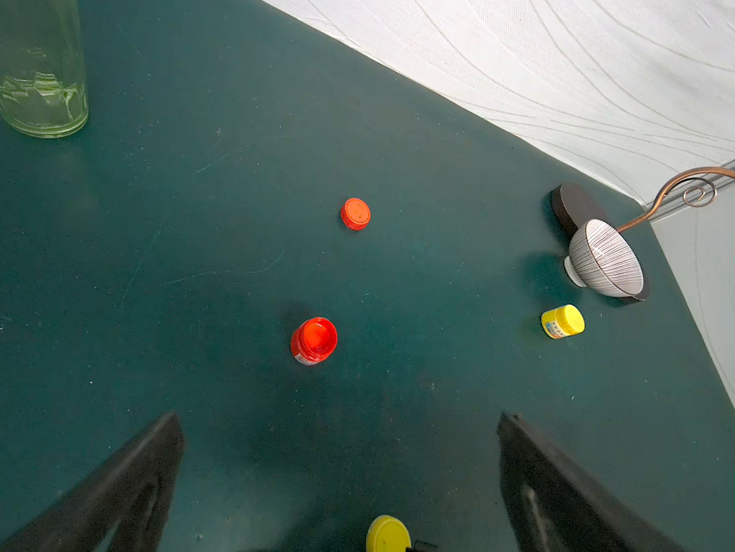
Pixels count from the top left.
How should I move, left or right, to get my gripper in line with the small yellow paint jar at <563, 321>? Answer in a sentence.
Compared with the jaws, the small yellow paint jar at <563, 321> is off to the right.
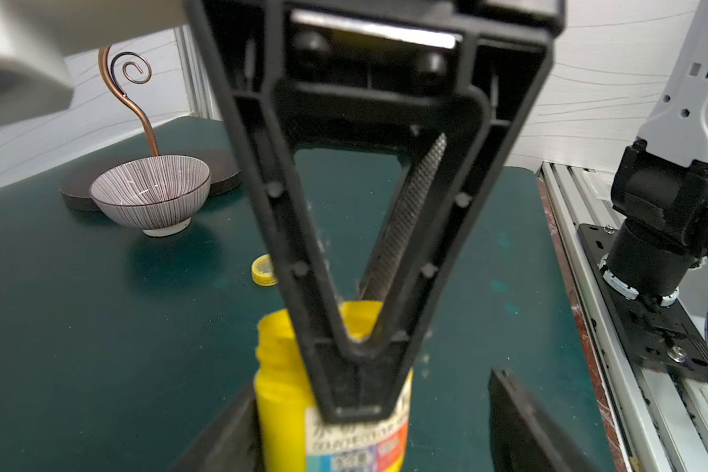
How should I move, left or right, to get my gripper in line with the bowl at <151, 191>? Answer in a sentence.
Compared with the jaws, the bowl at <151, 191> is off to the left.
